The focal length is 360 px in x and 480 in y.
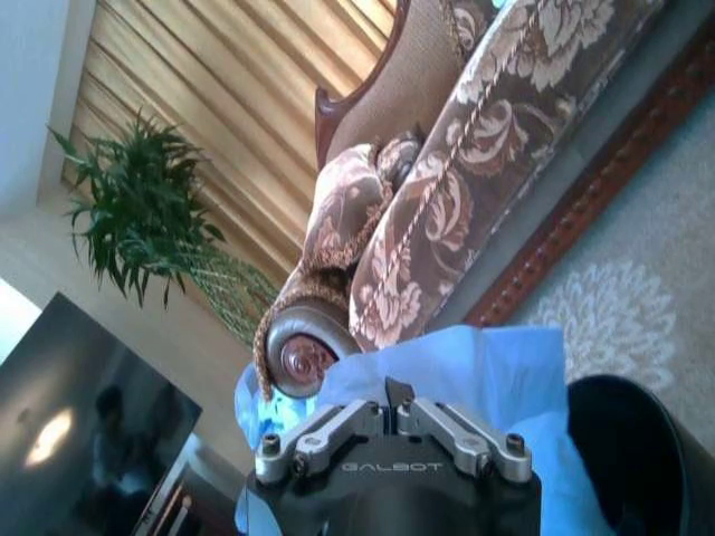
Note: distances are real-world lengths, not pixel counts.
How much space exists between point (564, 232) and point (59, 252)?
292.4 cm

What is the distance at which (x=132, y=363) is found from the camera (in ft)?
6.93

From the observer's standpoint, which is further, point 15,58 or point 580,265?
point 15,58

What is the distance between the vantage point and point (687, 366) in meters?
0.62

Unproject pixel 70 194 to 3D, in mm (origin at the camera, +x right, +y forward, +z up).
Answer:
(-2130, 2632, 440)

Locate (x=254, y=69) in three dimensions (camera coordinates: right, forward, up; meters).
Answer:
(-0.703, 2.363, 1.006)

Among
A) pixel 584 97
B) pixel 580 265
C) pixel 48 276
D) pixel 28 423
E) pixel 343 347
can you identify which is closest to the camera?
pixel 584 97

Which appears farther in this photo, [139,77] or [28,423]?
[139,77]

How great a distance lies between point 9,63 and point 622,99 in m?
2.81

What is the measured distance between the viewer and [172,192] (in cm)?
192.3

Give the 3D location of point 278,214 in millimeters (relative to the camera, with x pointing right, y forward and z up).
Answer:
(-613, 2684, 333)

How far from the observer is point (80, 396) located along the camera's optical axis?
76.59 inches

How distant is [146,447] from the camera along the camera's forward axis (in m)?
2.02

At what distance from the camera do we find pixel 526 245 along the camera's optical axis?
924 mm

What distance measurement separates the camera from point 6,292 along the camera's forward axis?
7.045 feet

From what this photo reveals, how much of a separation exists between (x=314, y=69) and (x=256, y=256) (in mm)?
1101

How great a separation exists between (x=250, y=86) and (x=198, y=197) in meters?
0.73

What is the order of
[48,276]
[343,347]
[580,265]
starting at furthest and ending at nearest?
[48,276] → [343,347] → [580,265]

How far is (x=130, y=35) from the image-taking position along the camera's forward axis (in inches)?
91.70

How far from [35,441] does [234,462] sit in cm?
102.0

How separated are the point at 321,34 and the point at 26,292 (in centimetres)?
215.2

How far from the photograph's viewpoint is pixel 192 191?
2.38 m

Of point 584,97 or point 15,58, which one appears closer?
point 584,97
